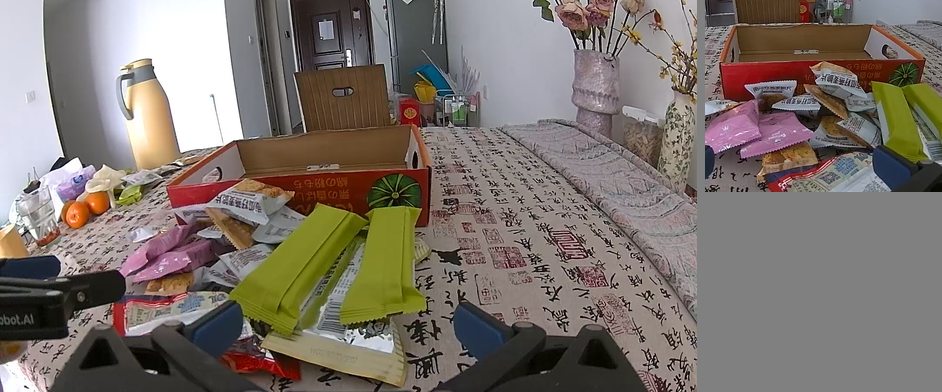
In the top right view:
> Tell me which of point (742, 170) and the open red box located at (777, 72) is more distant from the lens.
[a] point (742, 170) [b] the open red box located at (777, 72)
b
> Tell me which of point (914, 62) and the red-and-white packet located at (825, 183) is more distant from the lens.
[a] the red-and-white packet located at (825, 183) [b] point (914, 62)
b
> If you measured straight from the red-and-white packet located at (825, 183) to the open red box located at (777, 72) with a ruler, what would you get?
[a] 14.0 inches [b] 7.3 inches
b
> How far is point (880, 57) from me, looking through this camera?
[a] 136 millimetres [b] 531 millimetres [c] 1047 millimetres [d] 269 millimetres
b
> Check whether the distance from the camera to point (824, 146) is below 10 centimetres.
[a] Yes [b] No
b
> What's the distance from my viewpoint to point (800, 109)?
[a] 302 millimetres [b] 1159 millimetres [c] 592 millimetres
a
